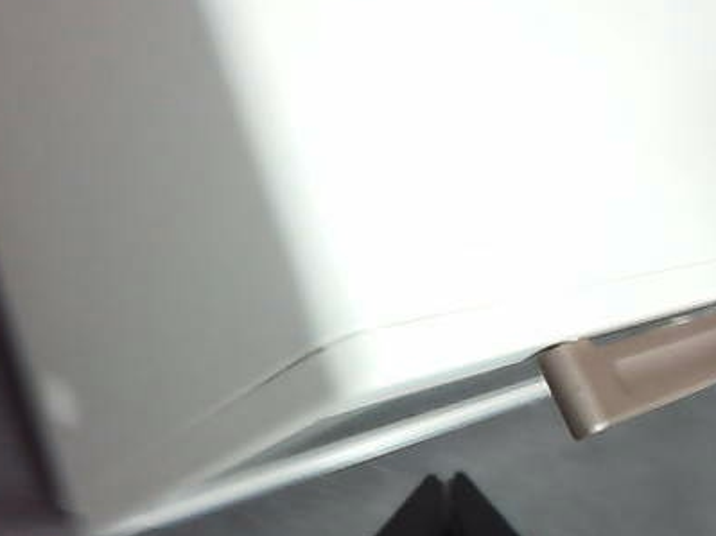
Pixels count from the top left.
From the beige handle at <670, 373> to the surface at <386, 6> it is 0.140 meters.
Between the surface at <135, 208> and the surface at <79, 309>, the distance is 0.054 meters.
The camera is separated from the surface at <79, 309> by 0.253 meters.
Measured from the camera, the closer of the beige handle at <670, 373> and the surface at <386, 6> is the surface at <386, 6>.
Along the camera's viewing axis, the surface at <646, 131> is 0.273 meters out.
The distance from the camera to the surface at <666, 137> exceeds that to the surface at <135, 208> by 0.065 meters.
